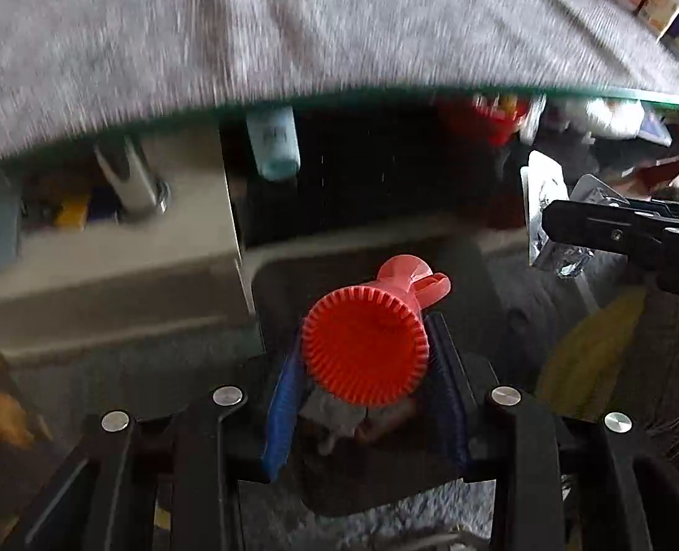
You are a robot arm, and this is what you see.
In this photo, does the spot at pixel (605, 92) lie less than 9 cm from the point the shot was taken from? no
The spot at pixel (506, 395) and the spot at pixel (71, 196): which of them is farther from the lens? the spot at pixel (71, 196)
Checking: how far is the spot at pixel (304, 50) from my camera right now? ~15.7 cm
i need the depth for the spot at pixel (278, 51) ~15.5 cm
In this picture, how far from the camera is the spot at pixel (79, 36)? ~14.7 cm
Looking at this photo, what's the depth of the spot at pixel (290, 40)? ~16.0 cm
